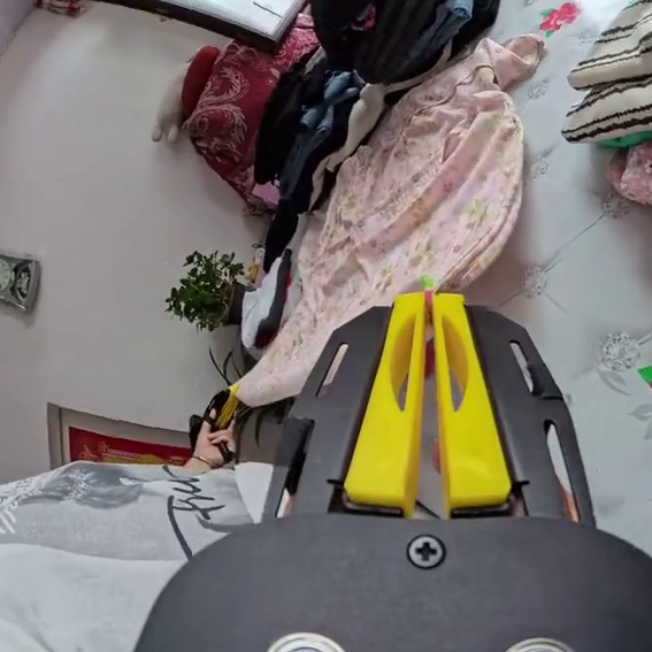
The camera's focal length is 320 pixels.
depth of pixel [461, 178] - 38.7 centimetres
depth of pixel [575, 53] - 23.0 centimetres
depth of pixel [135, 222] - 163.3 centimetres
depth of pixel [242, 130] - 143.8 centimetres
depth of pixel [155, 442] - 189.8 centimetres
